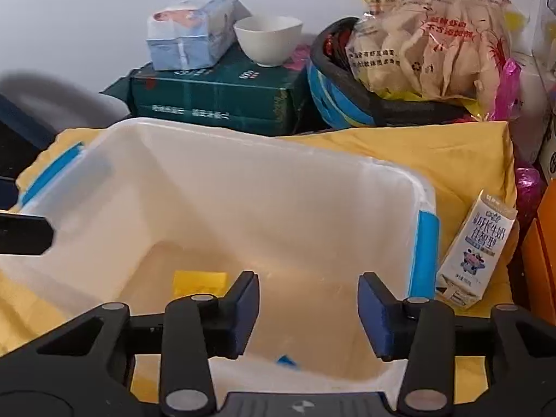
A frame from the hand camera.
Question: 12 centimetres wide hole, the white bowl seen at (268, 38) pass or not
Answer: Yes.

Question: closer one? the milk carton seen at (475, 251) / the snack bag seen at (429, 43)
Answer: The milk carton.

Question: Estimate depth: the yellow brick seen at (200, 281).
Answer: 34.3 centimetres.

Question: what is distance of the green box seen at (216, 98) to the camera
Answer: 56.0 centimetres.

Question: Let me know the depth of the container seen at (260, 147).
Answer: 31.1 centimetres.

